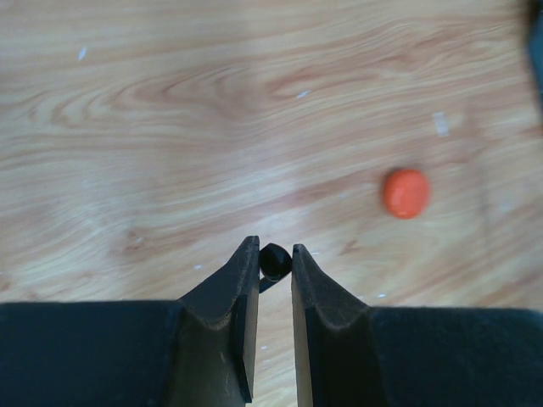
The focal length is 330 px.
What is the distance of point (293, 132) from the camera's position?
0.283 m

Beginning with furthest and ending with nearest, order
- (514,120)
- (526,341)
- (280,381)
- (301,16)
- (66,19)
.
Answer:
(514,120), (280,381), (301,16), (66,19), (526,341)

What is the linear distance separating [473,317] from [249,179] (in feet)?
0.818

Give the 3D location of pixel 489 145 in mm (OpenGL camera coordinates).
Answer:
(238, 68, -367)

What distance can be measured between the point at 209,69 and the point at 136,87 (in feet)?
0.182

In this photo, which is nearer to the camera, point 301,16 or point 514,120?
point 301,16

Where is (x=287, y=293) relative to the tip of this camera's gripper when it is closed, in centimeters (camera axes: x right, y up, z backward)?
(1.0, -6.2, -15.8)

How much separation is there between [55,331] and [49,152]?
238 mm

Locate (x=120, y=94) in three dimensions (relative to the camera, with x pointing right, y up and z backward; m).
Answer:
(-0.111, 0.079, -0.233)

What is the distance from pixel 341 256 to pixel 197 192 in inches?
5.95

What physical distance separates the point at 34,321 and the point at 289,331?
304 millimetres

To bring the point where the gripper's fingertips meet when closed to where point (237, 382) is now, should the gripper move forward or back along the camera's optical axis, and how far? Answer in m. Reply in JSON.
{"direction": "back", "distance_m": 0.078}

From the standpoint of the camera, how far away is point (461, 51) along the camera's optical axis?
332 mm

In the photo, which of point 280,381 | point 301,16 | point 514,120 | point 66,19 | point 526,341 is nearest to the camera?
point 526,341

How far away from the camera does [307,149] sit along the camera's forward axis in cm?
29.1

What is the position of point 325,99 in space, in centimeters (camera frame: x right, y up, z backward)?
(4.2, 9.3, -28.9)

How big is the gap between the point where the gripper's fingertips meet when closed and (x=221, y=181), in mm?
133

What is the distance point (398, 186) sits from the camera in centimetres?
30.7

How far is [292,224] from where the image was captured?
0.297m

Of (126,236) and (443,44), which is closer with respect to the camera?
(126,236)

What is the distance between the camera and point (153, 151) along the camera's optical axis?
0.247 m

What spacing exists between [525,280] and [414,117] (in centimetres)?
28.7

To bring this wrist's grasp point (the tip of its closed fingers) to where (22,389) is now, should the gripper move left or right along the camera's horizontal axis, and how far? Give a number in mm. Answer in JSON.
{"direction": "left", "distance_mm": 22}

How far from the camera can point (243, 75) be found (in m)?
0.261

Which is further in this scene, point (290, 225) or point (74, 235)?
point (290, 225)

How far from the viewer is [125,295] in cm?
25.7

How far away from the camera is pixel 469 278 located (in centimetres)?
39.2
